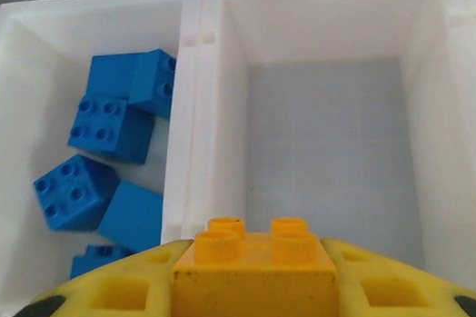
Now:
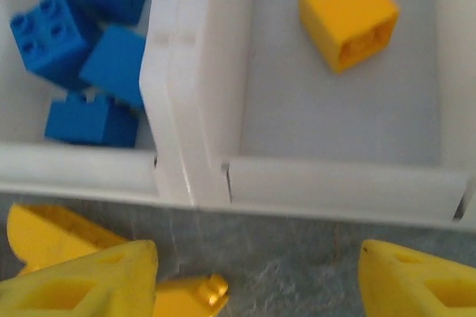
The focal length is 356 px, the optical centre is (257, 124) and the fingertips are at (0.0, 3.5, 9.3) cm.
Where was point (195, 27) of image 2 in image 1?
[203, 219]
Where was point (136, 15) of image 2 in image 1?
[143, 155]
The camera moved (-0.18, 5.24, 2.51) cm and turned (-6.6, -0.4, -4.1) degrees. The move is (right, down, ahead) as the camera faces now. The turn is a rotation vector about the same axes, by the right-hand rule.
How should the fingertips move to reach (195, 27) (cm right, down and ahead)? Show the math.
Same point in image 1: (203, 219)
Lens distortion: small
Without the rotation = (203, 219) rotated by (6.6, 0.4, 4.1) degrees = (202, 172)
Parallax in y = 172 - 27 = 145 px
Pixels from centre = 172 - 124 = 48 px
Depth = (focal length × move down - pixels from centre × move ahead) / parallax = (356 × 5.24 - 48 × 2.51) / 145 = (1865.44 - 120.48) / 145 = 1744.96 / 145 = 12.0 cm
Right of the camera = (x - centre x) × depth / focal length = (195 - 257) × 12.0 / 356 = -2.1 cm
Down from the camera = (y - centre y) × depth / focal length = (27 - 124) × 12.0 / 356 = -3.3 cm
From the fingertips = (right, down, depth) - fingertips = (-2.1, -3.3, 12.0) - (0.0, 3.5, 9.3) = (-2.1, -6.8, 2.7) cm
Between the fingers? no
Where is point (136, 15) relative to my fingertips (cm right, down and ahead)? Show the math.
Same point in image 1: (143, 155)
Lens distortion: small
Without the rotation = (143, 155) rotated by (6.6, 0.4, 4.1) degrees = (146, 106)
Parallax in y = 106 - 15 = 91 px
Pixels from centre = 106 - 124 = -18 px
Depth = (focal length × move down - pixels from centre × move ahead) / parallax = (356 × 5.24 - (-18) × 2.51) / 91 = (1865.44 - (-45.18)) / 91 = 1910.62 / 91 = 21.0 cm
Right of the camera = (x - centre x) × depth / focal length = (136 - 257) × 21.0 / 356 = -7.1 cm
Down from the camera = (y - centre y) × depth / focal length = (15 - 124) × 21.0 / 356 = -6.4 cm
From the fingertips = (right, down, depth) - fingertips = (-7.1, -6.4, 21.0) - (0.0, 3.5, 9.3) = (-7.1, -9.9, 11.7) cm
Between the fingers? no
